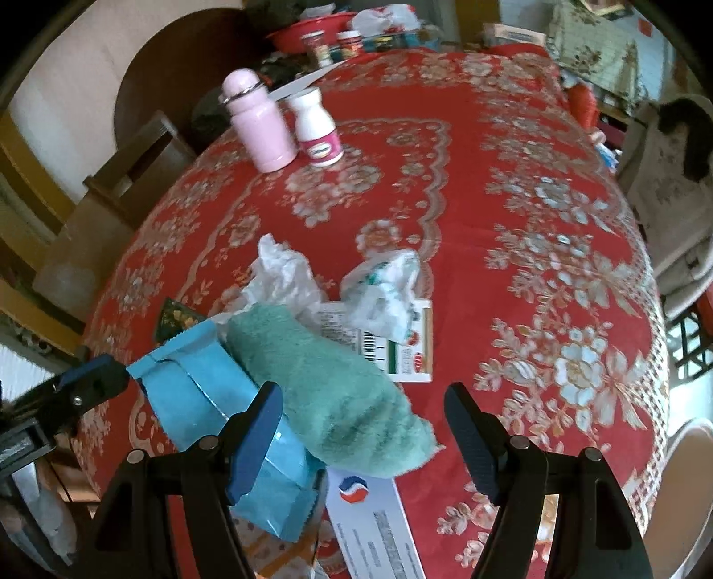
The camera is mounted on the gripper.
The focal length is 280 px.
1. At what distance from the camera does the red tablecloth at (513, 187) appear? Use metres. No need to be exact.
0.25
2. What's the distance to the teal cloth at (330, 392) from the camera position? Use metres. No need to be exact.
0.13
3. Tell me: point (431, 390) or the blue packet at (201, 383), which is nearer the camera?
blue packet at (201, 383)
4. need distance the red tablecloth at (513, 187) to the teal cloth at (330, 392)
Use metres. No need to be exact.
0.29
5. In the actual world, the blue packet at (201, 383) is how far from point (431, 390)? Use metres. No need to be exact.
0.14
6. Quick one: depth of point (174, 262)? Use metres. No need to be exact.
0.32
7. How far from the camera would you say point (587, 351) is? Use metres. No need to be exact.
0.16
